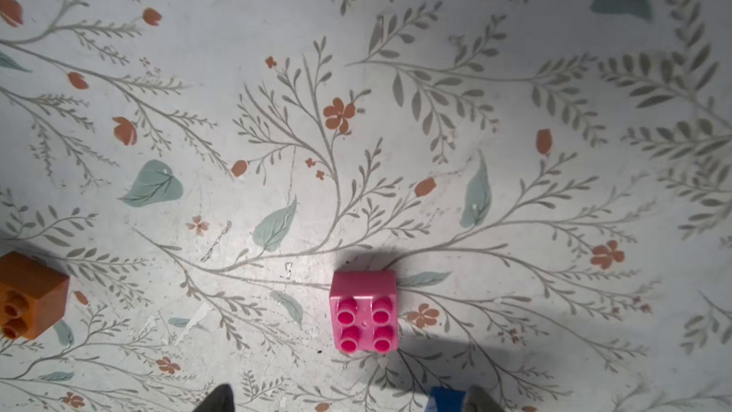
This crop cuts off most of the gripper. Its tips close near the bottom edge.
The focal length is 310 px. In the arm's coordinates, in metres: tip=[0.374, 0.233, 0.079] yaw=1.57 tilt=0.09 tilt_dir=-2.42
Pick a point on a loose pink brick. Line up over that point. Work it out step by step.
Loose pink brick: pixel (365, 311)
Where the gripper would land: (360, 299)
Gap right in the picture ≈ 0.002 m
Gap up in the picture ≈ -0.006 m
Picture right, in the arm's axes = (cos(yaw), sin(yaw)) = (cos(1.57), sin(1.57)) = (0.001, 1.000)
Picture up, in the arm's axes = (-sin(yaw), cos(yaw)) = (-1.000, 0.001)
Move = gap right * picture right + gap up * picture up = 0.002 * (0.001, 1.000) + (-0.006) * (-1.000, 0.001) = (0.006, 0.002) m
New position = tip + move = (0.374, 0.233) + (0.006, 0.002) = (0.380, 0.235) m
Length of the move = sqrt(0.006^2 + 0.002^2) = 0.006 m
Lined up before moving (within 0.02 m)? 0.006 < 0.02, so yes
